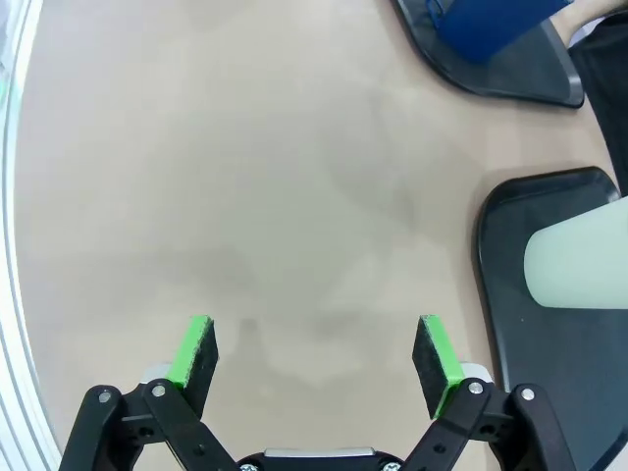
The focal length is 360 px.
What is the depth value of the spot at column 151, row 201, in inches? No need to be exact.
about 8 inches
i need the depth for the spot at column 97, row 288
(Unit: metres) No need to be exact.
about 0.17 metres
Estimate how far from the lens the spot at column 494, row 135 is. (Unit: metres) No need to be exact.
about 0.27 metres
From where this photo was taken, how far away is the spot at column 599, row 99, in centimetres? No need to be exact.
about 35 centimetres
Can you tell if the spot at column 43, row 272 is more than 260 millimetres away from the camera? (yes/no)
no
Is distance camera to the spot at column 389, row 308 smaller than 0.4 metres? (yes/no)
yes
